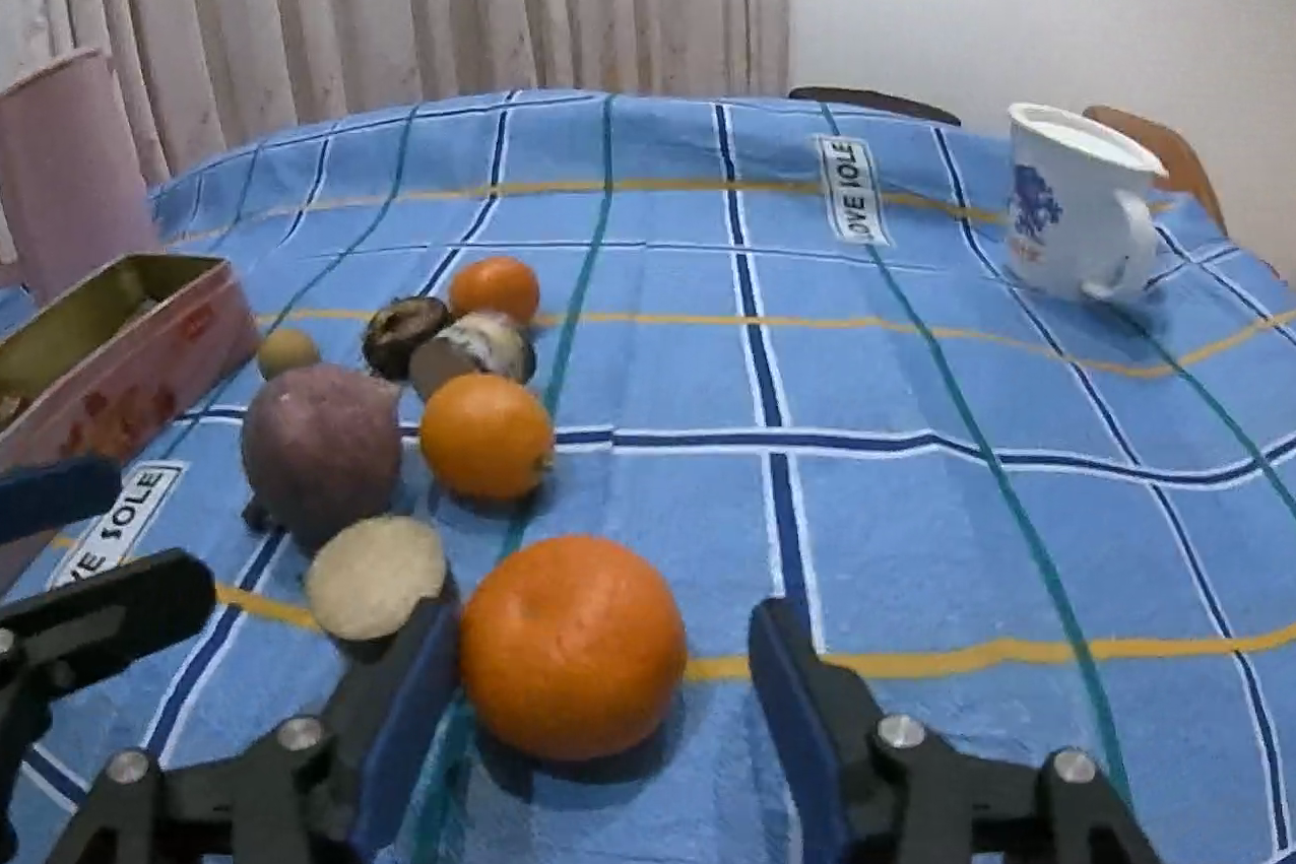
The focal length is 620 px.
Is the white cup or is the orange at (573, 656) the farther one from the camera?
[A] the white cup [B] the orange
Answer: [A]
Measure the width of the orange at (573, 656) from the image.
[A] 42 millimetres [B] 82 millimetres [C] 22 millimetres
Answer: [A]
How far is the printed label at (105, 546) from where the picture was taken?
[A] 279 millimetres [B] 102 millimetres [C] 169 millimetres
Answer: [C]
